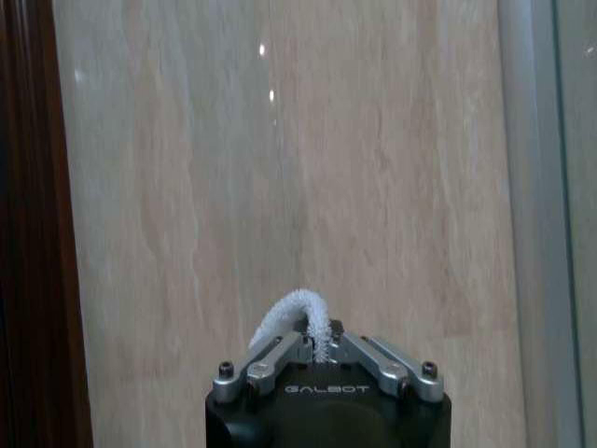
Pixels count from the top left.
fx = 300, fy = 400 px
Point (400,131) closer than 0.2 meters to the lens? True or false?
false

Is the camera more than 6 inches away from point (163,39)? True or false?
true

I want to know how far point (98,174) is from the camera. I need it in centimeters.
It's roughly 33.7 centimeters from the lens.

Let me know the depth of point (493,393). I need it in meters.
About 0.334 meters.

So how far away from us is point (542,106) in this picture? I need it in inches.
11.9 inches from the camera.

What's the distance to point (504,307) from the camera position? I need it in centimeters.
Its depth is about 33.3 centimeters.

